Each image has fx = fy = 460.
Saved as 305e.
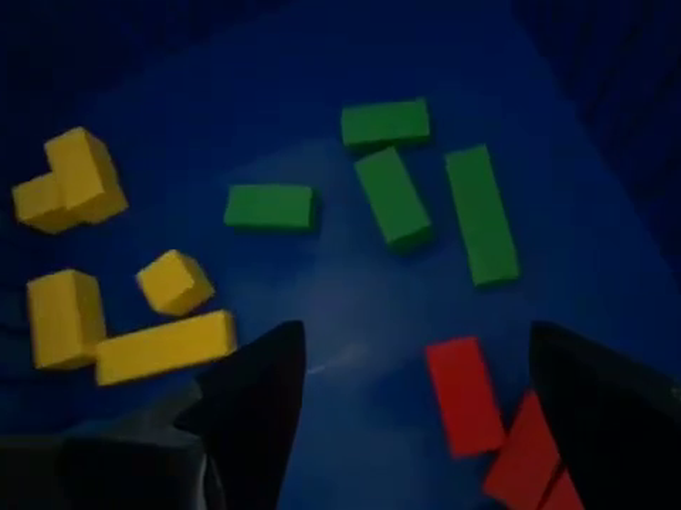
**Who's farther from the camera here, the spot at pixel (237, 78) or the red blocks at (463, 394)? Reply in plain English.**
For the spot at pixel (237, 78) versus the red blocks at (463, 394), the deeper object is the spot at pixel (237, 78).

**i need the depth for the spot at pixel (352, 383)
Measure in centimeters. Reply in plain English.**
From where the picture was taken, the spot at pixel (352, 383) is about 29.6 cm away.

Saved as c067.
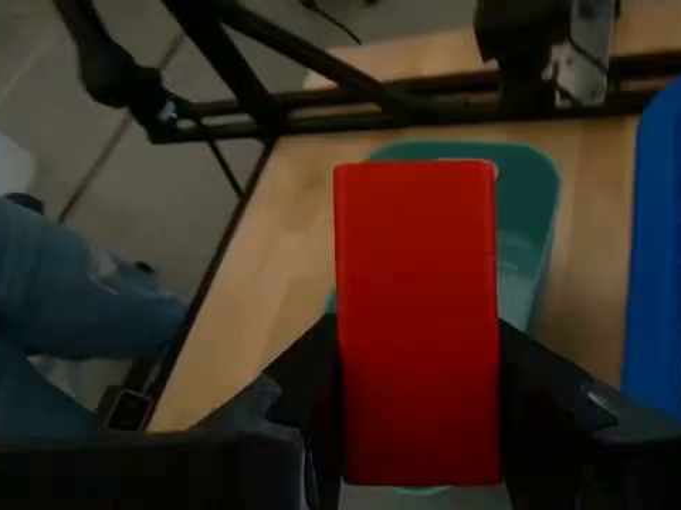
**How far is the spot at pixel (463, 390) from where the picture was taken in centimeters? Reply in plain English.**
From the viewpoint of this photo, the spot at pixel (463, 390) is 8.5 cm away.

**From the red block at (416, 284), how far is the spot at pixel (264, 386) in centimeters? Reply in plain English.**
Measured point to point, the red block at (416, 284) and the spot at pixel (264, 386) are 3.3 cm apart.

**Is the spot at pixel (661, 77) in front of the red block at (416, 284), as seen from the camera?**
No

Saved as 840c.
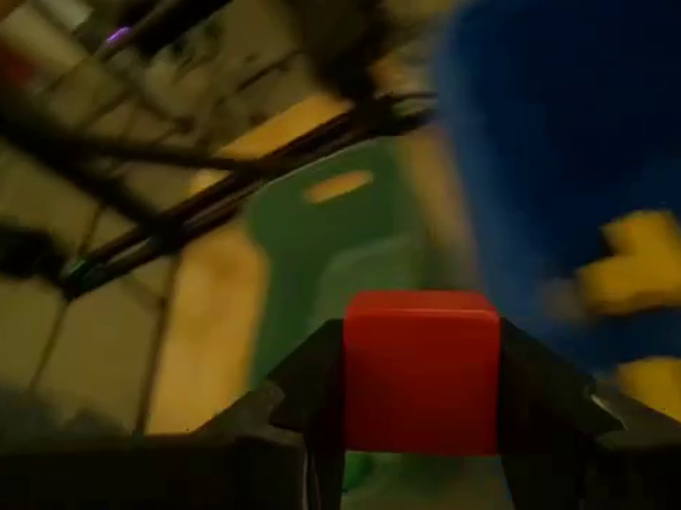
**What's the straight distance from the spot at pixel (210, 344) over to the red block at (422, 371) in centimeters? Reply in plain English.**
The straight-line distance between the spot at pixel (210, 344) and the red block at (422, 371) is 52.1 cm.

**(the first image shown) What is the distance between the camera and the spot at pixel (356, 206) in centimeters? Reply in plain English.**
The spot at pixel (356, 206) appears at a camera distance of 32.7 cm.

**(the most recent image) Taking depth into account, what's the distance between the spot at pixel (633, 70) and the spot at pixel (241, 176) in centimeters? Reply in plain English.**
The vector from the spot at pixel (633, 70) to the spot at pixel (241, 176) has a length of 45.5 cm.

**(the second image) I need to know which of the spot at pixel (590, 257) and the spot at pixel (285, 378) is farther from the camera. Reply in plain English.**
Looking at the spot at pixel (590, 257) and the spot at pixel (285, 378), the one further back is the spot at pixel (590, 257).

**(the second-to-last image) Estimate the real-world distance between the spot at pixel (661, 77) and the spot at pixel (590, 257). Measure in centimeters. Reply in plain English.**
The straight-line distance between the spot at pixel (661, 77) and the spot at pixel (590, 257) is 22.0 cm.

